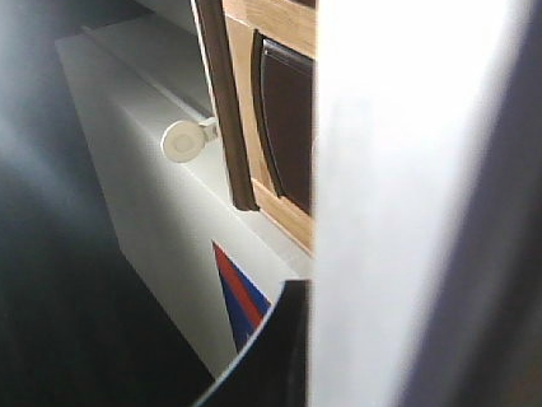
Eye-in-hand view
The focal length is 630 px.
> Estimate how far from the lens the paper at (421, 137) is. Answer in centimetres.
approximately 4.8 centimetres
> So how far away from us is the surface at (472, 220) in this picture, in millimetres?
approximately 49 millimetres
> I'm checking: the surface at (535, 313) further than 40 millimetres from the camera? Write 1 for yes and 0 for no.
1
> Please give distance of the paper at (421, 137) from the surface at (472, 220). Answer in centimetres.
approximately 0.8 centimetres
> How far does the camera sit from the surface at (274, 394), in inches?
approximately 3.1 inches
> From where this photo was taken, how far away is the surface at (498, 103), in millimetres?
approximately 43 millimetres
